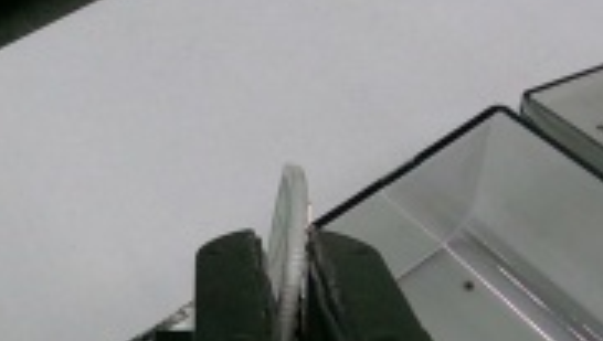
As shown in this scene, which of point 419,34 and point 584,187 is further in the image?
point 419,34

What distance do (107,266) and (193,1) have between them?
0.403 ft

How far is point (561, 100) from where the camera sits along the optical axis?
0.176 meters

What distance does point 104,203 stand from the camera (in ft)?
0.713

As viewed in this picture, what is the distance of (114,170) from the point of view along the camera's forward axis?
0.226 meters

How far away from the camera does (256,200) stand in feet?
0.705

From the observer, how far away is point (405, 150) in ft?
0.740

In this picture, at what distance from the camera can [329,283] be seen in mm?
89

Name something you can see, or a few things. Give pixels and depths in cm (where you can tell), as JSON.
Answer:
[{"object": "box wall", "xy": [452, 153], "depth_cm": 16.6}, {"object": "thin clear divider plate", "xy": [289, 203]}]

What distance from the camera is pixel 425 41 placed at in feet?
0.845

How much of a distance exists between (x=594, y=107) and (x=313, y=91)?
0.306 ft

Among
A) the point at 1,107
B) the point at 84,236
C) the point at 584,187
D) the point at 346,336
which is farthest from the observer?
the point at 1,107

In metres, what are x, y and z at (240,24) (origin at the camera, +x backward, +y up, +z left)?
(-0.271, 0.053, 0.023)

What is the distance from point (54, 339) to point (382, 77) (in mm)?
135

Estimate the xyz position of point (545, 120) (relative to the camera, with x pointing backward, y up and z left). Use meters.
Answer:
(-0.172, 0.011, -0.054)

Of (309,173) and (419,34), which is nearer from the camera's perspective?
(309,173)

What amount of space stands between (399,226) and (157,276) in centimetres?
7.0

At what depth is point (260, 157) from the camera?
0.227 metres
